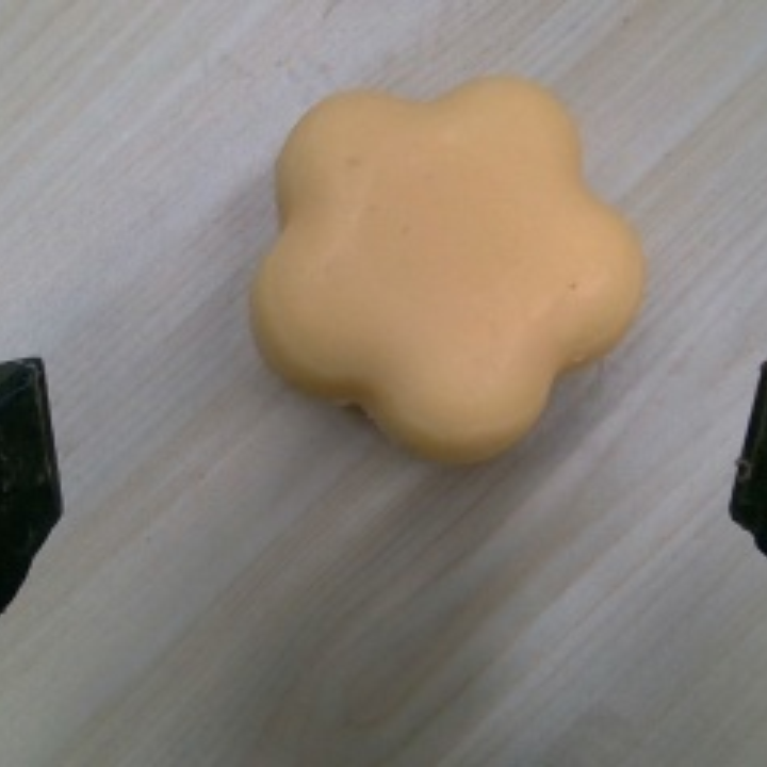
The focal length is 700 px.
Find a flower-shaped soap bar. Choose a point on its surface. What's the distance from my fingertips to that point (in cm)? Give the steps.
Where the fingertips would meet: at (410, 396), depth ≈ 11.2 cm
Flower-shaped soap bar: at (449, 279), depth ≈ 10.5 cm
Forward = object depth − fingertip depth = 10.5 − 11.2 = -0.7 cm
Right of the fingertips ≈ 0.5 cm
Down from the fingertips ≈ -1.8 cm
Total distance = √(forward² + right² + down²) = √((-0.7)² + 0.5² + (-1.8)²) = 2.0 cm
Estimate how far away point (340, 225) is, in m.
0.107
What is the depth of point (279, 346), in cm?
10.8
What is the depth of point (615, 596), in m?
0.133
